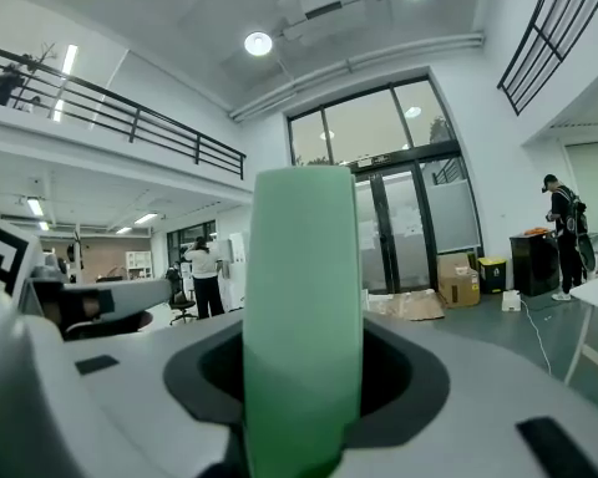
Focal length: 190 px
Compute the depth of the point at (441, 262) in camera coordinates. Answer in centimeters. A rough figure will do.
around 237 centimeters
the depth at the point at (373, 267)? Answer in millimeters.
around 3237 millimeters
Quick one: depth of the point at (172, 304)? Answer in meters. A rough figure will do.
around 3.67 meters
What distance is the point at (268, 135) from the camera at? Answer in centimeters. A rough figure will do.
around 394 centimeters
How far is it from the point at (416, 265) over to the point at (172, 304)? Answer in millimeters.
around 4930 millimeters
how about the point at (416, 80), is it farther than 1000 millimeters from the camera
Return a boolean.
true
